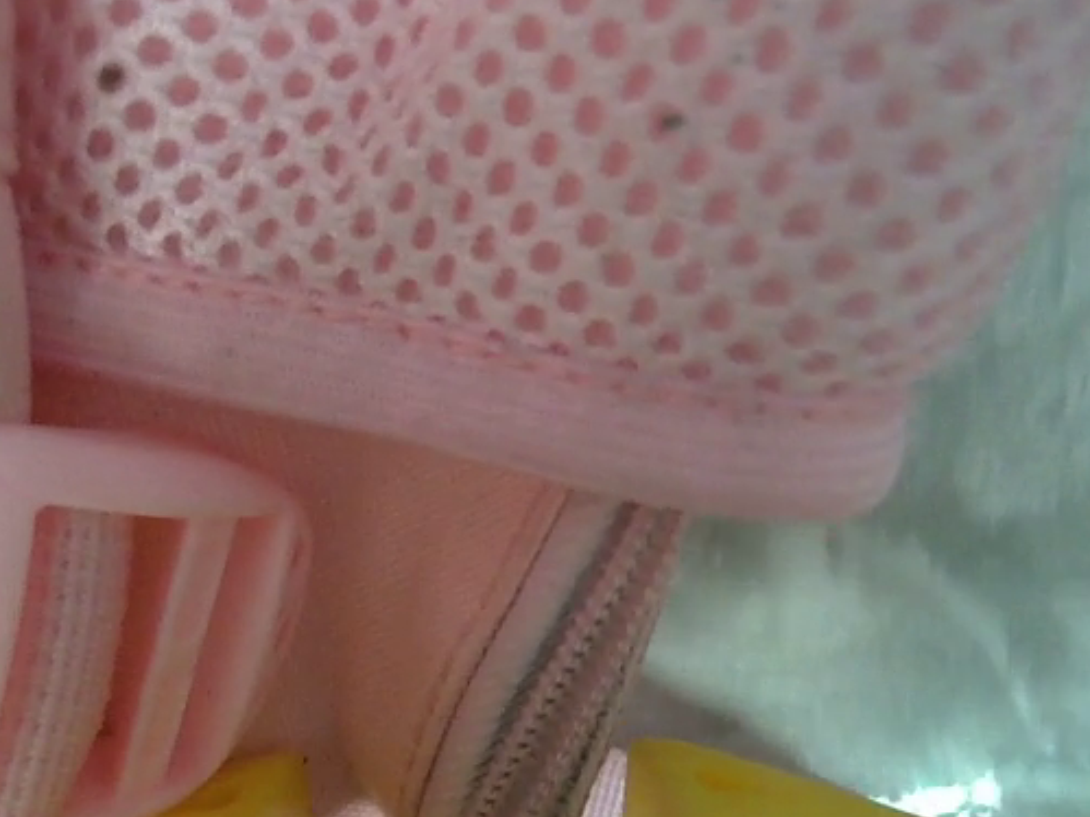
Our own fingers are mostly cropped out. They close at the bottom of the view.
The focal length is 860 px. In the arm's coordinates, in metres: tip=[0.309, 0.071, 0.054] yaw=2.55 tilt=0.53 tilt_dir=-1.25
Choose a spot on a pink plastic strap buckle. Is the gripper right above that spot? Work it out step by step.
Pink plastic strap buckle: at (57, 638)
Going straight down, the gripper lands at: (464, 787)
Offset right in the image ≈ -0.017 m
Offset up in the image ≈ 0.026 m
Image right, in the arm's axes = (cos(yaw), sin(yaw)) = (cos(2.55), sin(2.55)) = (-0.830, 0.558)
Image up, in the arm's axes = (-sin(yaw), cos(yaw)) = (-0.558, -0.830)
Move = offset right × image right + offset up × image up = -0.017 × (-0.830, 0.558) + 0.026 × (-0.558, -0.830) = (0.000, -0.031) m
New position = tip + move = (0.309, 0.071) + (0.000, -0.031) = (0.309, 0.040) m
Distance to move = √(0.000² + (-0.031)²) = 0.031 m
Lined up (within 0.02 m)? 0.031 ≥ 0.02, so no
